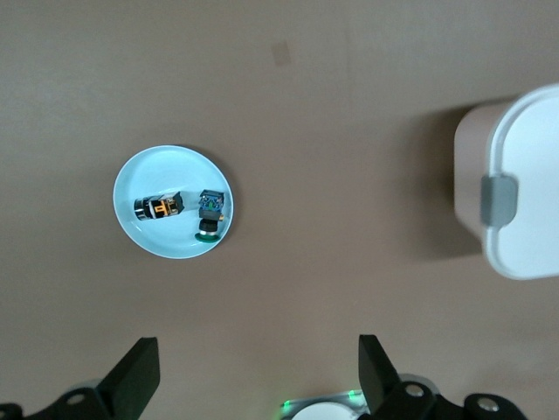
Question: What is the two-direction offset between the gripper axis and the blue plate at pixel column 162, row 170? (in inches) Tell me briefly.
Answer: Move the gripper 7.0in left and 3.9in up.

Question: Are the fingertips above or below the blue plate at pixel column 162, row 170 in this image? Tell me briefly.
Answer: In the image, the fingertips are below the blue plate at pixel column 162, row 170.

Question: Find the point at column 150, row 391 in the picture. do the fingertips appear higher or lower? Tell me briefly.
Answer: In the picture, the fingertips appear higher than the point at column 150, row 391.

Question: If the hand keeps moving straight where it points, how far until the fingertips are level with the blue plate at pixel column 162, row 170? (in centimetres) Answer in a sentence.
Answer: For the fingertips to be even with the blue plate at pixel column 162, row 170, the arm must advance 37.2cm.

